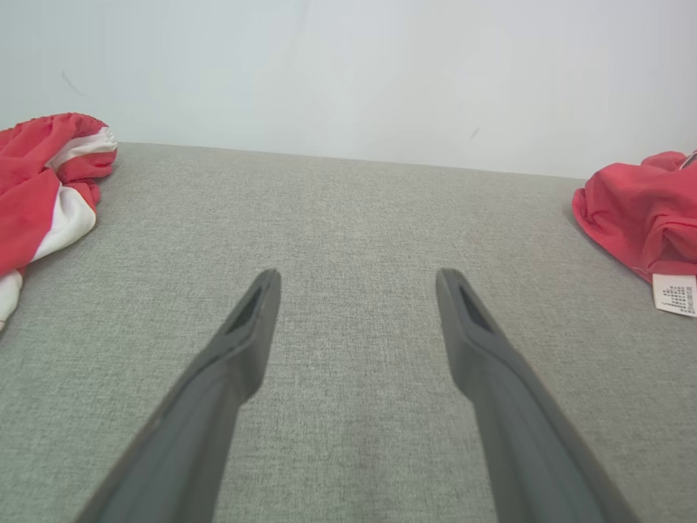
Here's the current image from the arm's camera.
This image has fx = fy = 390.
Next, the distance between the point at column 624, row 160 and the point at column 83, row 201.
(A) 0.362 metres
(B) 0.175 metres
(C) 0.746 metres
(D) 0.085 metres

(C) 0.746 metres

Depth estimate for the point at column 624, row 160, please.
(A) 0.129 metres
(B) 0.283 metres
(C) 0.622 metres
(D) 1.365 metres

(C) 0.622 metres

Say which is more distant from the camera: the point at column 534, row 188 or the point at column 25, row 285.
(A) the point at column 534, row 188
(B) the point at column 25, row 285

(A) the point at column 534, row 188

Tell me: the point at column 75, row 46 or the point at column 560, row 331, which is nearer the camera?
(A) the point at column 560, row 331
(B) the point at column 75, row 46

(A) the point at column 560, row 331

